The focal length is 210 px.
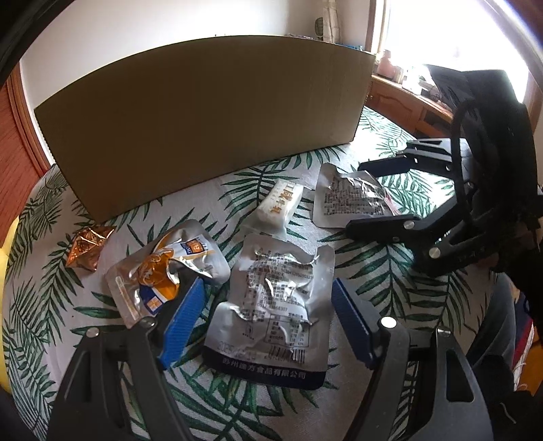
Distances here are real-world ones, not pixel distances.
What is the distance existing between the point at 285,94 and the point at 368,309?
163 mm

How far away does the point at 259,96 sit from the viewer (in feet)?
0.455

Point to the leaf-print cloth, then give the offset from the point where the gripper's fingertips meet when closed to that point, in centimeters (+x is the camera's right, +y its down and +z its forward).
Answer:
(390, 291), offset (8.3, 1.1, -0.9)

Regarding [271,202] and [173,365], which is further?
[271,202]

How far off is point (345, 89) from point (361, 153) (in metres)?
0.086

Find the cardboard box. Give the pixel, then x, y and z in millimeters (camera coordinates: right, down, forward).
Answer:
[203,129], at (-50, -72, 139)

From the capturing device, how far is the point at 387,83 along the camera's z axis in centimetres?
91.7

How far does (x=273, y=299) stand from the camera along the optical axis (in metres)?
0.099

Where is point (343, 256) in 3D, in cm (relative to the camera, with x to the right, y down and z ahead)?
(5.2, 2.2, 13.9)

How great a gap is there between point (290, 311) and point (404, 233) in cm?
8.5

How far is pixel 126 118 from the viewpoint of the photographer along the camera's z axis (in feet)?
0.324

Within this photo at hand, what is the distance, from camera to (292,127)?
0.180 meters

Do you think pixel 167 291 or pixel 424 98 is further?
pixel 424 98

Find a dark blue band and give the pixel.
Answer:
[271, 374]

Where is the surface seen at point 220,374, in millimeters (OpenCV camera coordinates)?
(-27, 80, 89)

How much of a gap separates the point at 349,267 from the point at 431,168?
4.60 inches

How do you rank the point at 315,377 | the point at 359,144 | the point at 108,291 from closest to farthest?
the point at 315,377, the point at 108,291, the point at 359,144

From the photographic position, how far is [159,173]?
14.7 cm

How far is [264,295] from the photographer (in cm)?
10.2

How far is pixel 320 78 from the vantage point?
0.146 m
